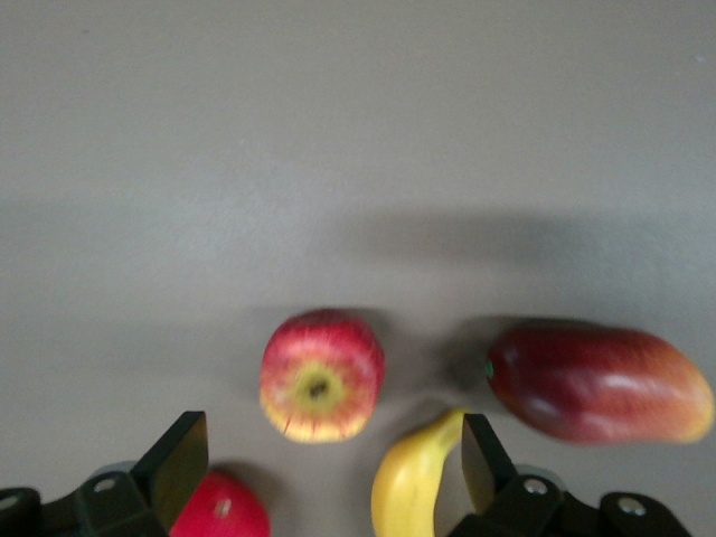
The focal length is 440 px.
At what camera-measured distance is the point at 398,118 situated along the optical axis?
26.4 cm

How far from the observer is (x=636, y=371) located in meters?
0.220

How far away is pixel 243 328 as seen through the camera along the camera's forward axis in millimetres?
282

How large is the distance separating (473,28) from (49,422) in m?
0.378

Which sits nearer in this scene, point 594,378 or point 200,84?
point 594,378

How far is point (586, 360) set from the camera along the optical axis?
0.725 feet

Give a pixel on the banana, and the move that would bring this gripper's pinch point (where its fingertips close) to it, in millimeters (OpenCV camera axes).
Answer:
[420, 487], offset (45, 64, 90)

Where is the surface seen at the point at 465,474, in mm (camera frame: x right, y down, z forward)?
(35, 68, 146)

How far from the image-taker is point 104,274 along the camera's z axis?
284 millimetres

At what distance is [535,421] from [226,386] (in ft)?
0.628

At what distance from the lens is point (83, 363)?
0.291 m

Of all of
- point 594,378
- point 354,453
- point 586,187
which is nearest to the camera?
point 594,378

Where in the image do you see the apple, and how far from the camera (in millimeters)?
(322, 376), 219 millimeters

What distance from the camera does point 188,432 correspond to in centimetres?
13.5

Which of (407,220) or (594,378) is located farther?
(407,220)

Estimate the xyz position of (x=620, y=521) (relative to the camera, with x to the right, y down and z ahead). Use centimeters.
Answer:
(5.5, 5.3, 9.1)

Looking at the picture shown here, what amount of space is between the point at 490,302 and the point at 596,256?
0.231 ft

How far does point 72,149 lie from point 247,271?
0.138m

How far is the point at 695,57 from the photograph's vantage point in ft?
0.826
